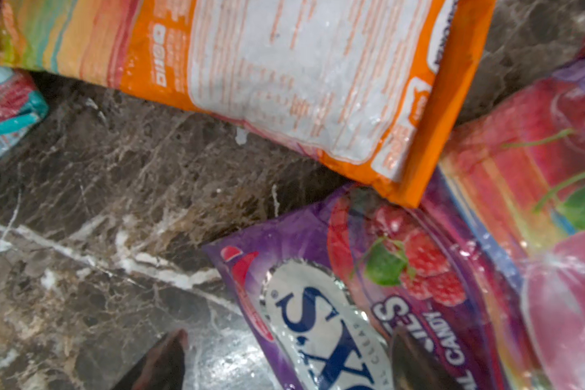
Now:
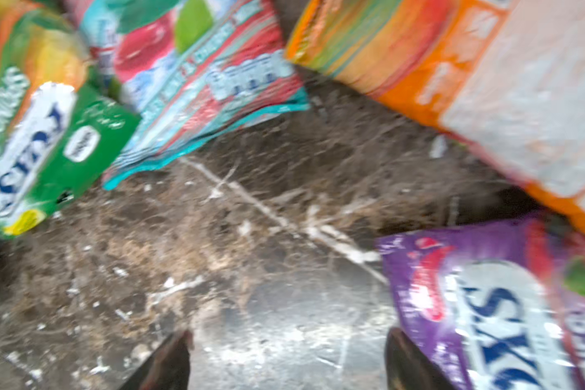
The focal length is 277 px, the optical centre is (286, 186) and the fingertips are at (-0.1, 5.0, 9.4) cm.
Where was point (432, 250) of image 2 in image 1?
[235, 262]
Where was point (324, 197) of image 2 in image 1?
[130, 220]
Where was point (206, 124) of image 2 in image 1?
out of view
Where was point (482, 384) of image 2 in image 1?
out of view
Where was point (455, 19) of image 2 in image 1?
out of view
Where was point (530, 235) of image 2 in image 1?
[331, 220]
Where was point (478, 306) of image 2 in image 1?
[295, 322]
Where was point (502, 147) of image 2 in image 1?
[268, 120]
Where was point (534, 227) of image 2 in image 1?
[336, 209]
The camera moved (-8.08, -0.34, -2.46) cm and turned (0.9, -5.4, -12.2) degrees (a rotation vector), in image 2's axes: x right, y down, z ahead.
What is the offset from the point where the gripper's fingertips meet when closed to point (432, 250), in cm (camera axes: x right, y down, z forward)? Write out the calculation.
Same point in image 1: (235, 262)
Lens distortion: small
Without the rotation = (235, 262) rotated by (-0.9, 5.4, 12.2) degrees = (246, 256)
Parallax in x = 246 - 432 = -186 px
Pixels from centre = 246 - 286 = -40 px
Depth = (focal length * move right - pixels from centre * move ahead) / parallax = (277 * (-8.08) - (-40) * (-2.46)) / (-186) = (-2238.16 - 98.4) / (-186) = -2336.56 / (-186) = 12.6 cm
Right of the camera ~ 6.6 cm
Down from the camera ~ 2.7 cm
From the fingertips = (right, down, depth) - fingertips = (6.6, 2.7, 12.6) - (-0.1, 5.0, 9.4) = (6.7, -2.3, 3.2) cm
Between the fingers? no
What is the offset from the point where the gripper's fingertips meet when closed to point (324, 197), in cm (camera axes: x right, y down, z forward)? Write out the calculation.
Same point in image 1: (130, 220)
Lens distortion: small
Without the rotation = (130, 220) rotated by (-0.9, 5.4, 12.2) degrees = (159, 193)
Parallax in x = 159 - 324 = -165 px
Pixels from centre = 159 - 286 = -127 px
Depth = (focal length * move right - pixels from centre * move ahead) / parallax = (277 * (-8.08) - (-127) * (-2.46)) / (-165) = (-2238.16 - 312.42) / (-165) = -2550.58 / (-165) = 15.5 cm
Right of the camera = (x - centre x) * depth / focal length = (324 - 286) * 15.5 / 277 = 2.1 cm
Down from the camera = (y - centre y) * depth / focal length = (197 - 186) * 15.5 / 277 = 0.6 cm
From the fingertips = (right, down, depth) - fingertips = (2.1, 0.6, 15.5) - (-0.1, 5.0, 9.4) = (2.2, -4.4, 6.1) cm
Between the fingers? no
